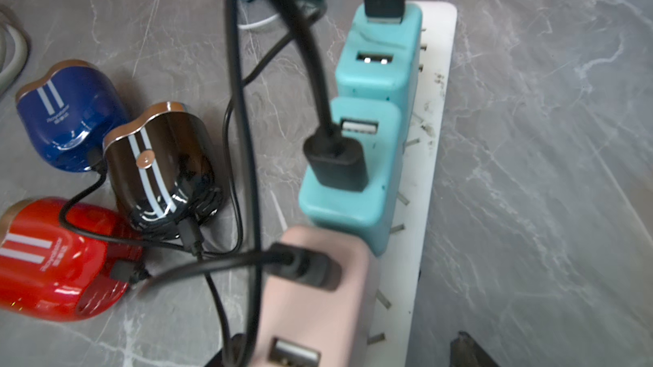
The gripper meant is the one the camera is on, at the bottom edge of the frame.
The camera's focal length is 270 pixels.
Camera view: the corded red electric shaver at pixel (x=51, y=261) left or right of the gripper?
Confirmed: left.
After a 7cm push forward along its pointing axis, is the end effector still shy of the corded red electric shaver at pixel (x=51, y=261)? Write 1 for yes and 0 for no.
0
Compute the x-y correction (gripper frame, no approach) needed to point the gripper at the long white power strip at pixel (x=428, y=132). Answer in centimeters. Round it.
Move the gripper 4cm to the right and 5cm up.
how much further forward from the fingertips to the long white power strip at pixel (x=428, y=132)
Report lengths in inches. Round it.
Still 3in.
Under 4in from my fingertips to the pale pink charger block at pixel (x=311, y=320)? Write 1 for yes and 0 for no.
1
